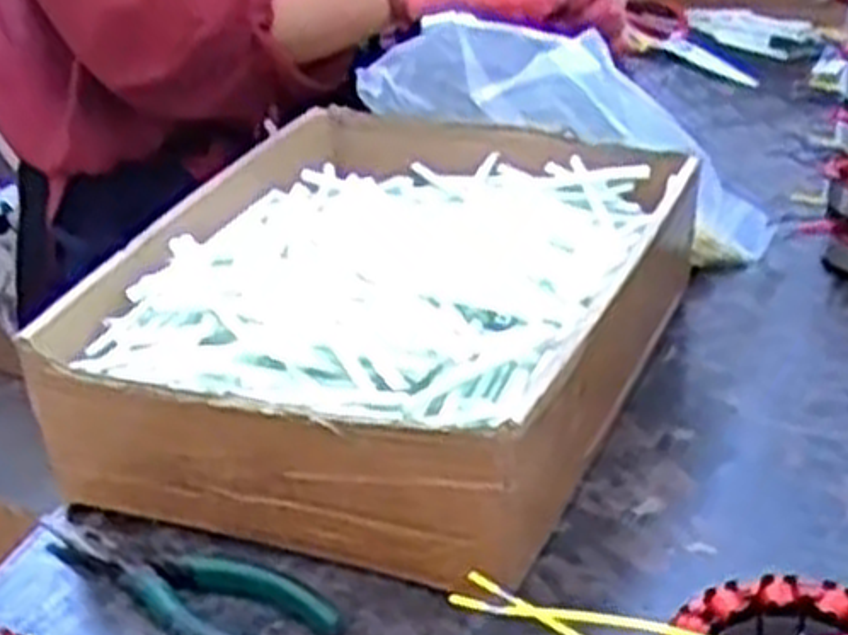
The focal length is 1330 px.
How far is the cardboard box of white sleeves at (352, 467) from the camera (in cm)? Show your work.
Opposite edges: (17, 335), (661, 335)
Actual size ≈ 33.6 cm
Size in pixels = 661 - 17 = 644 px
Depth = focal length × actual size / size in pixels = 1330 × 33.6 / 644 = 69.4 cm
